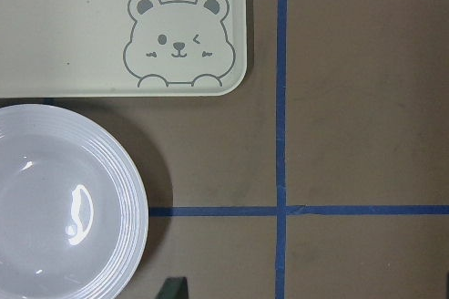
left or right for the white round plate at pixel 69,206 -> left
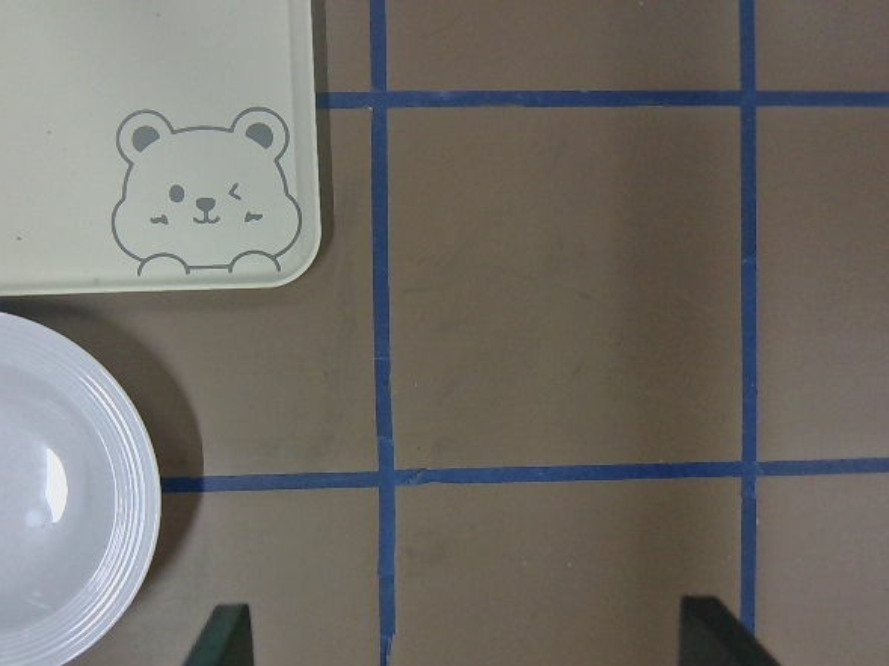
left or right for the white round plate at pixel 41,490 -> left
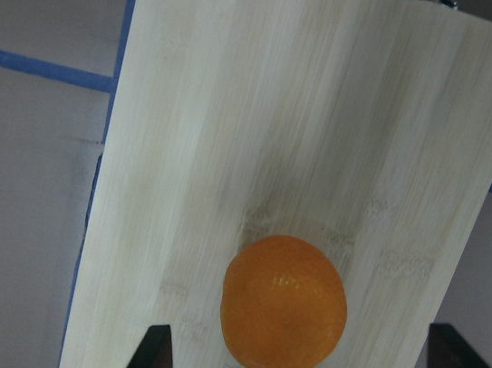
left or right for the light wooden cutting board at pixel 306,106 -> right
